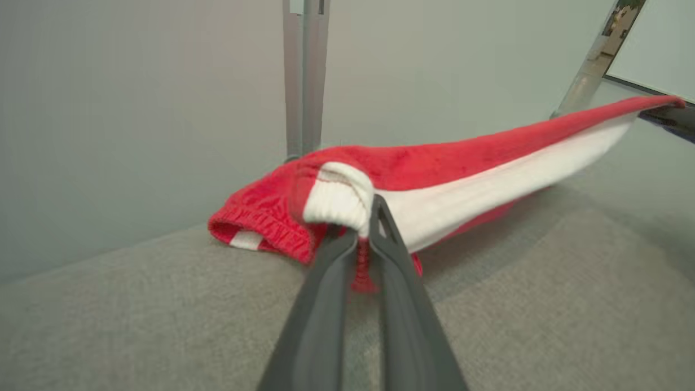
Which one's further back, pixel (522,67) or pixel (539,286)? Answer in a sentence.
Of pixel (522,67) and pixel (539,286), the one farther from the camera is pixel (522,67).
Could you figure out which of pixel (212,309) and pixel (600,280) is farther away? Answer in a sentence.
Of pixel (212,309) and pixel (600,280), the more distant from the viewpoint is pixel (600,280).
What depth would a depth sensor at the camera report for pixel (617,267)? Answer in a sentence.
Relative to the camera, pixel (617,267) sits at a depth of 20.7 centimeters.
Which is more close to camera, pixel (559,232) or pixel (94,320)? Answer in a sentence.
Measured from the camera, the closer of pixel (559,232) and pixel (94,320) is pixel (94,320).
Estimate the true distance between pixel (600,280) and pixel (212,309). Answer in a sentence.
A string stretched from pixel (600,280) to pixel (212,309) would measure 26.2 centimeters.
